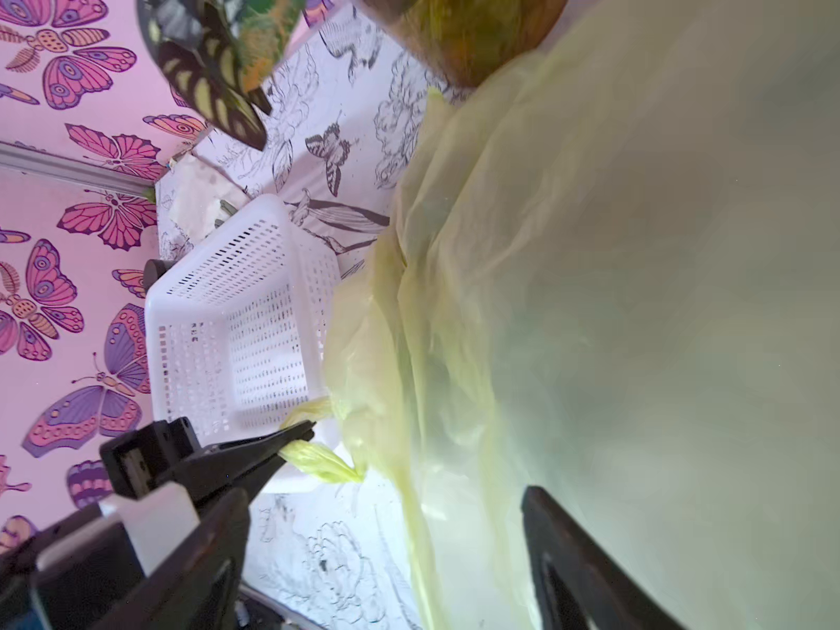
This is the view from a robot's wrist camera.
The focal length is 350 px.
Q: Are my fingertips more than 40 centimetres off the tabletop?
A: No.
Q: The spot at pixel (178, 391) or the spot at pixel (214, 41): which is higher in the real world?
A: It's the spot at pixel (214, 41).
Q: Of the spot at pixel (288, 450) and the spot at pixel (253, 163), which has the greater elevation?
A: The spot at pixel (288, 450) is higher.
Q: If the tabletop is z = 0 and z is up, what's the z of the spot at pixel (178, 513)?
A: Its height is 25.3 centimetres.
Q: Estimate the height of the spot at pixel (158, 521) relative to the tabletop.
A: Its height is 26.0 centimetres.
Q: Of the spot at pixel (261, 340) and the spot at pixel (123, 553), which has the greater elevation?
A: The spot at pixel (123, 553) is higher.
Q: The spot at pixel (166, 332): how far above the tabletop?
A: It's 7.9 centimetres up.
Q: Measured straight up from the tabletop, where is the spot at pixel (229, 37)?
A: Its height is 21.0 centimetres.
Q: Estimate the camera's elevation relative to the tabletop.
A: The camera is at 31.1 centimetres.
